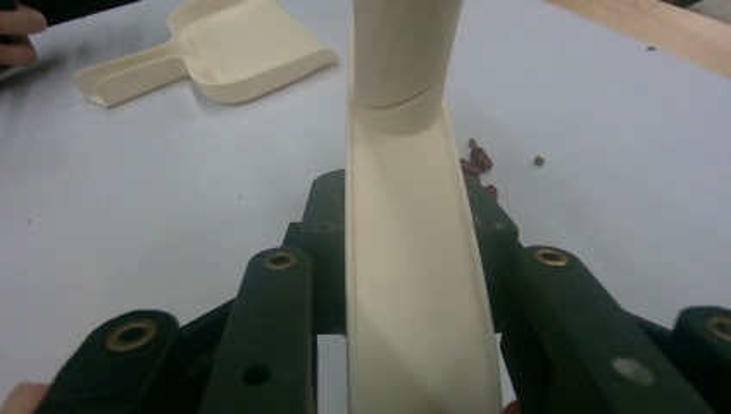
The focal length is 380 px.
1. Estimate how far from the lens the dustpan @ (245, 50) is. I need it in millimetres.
319 mm
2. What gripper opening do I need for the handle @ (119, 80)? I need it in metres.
0.032 m
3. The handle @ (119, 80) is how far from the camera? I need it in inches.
11.1 in
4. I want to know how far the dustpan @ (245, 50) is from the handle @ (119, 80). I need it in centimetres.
9.9 cm
